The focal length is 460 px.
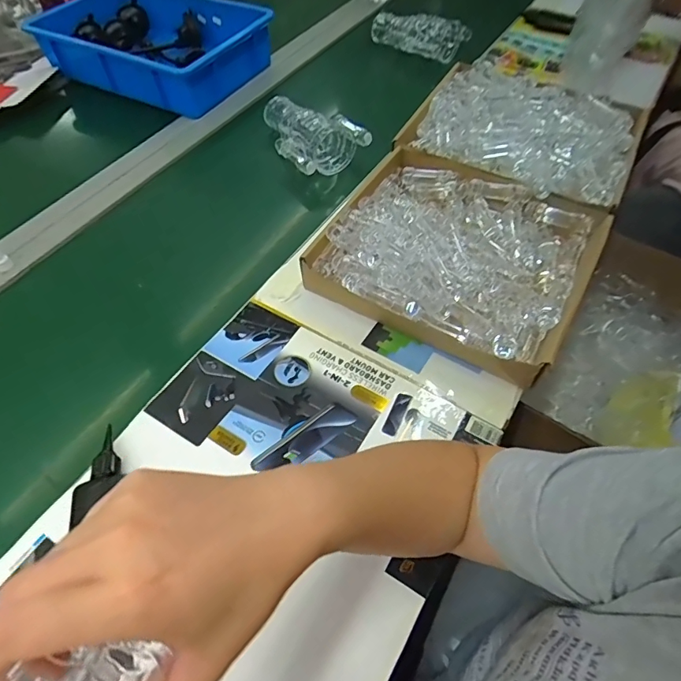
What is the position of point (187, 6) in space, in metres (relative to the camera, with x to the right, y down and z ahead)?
(-0.317, -0.695, 0.961)

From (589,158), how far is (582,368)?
32.4cm

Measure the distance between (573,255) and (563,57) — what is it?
658 mm

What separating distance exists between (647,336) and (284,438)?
0.606 metres

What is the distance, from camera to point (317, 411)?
496mm

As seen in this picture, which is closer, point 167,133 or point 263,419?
point 263,419

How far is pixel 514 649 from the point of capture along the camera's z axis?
0.325m

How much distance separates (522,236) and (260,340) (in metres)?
0.369

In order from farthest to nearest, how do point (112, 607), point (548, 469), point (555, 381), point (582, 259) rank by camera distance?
1. point (555, 381)
2. point (582, 259)
3. point (548, 469)
4. point (112, 607)

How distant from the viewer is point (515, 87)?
0.734 m

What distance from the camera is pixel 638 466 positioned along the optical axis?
264 millimetres

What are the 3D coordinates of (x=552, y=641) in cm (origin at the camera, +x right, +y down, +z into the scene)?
(13.6, 19.3, 29.6)

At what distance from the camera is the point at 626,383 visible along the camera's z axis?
0.682 m

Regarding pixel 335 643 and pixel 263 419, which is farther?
pixel 263 419

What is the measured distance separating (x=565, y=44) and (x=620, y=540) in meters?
1.083

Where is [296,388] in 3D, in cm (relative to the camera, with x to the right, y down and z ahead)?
(-4.9, 5.4, 51.3)

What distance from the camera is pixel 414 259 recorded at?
1.712ft

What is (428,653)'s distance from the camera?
542 millimetres

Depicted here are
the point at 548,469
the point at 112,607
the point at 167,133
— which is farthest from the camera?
the point at 167,133

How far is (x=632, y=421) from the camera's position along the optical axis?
67.8cm

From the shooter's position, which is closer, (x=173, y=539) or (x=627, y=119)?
(x=173, y=539)

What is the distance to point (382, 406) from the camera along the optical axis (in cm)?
50.1

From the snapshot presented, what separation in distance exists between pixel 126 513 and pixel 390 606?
0.930 feet
